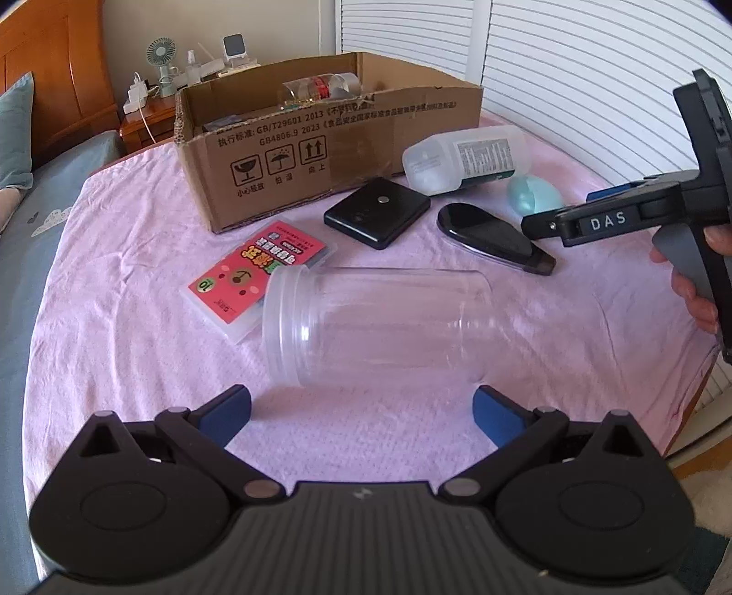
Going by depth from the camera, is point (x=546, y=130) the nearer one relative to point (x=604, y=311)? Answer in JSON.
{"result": false}

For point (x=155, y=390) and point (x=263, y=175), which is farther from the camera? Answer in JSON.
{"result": "point (x=263, y=175)"}

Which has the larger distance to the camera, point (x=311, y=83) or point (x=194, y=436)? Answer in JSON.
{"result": "point (x=311, y=83)"}

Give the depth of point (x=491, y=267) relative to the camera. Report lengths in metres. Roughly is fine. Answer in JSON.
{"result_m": 0.21}

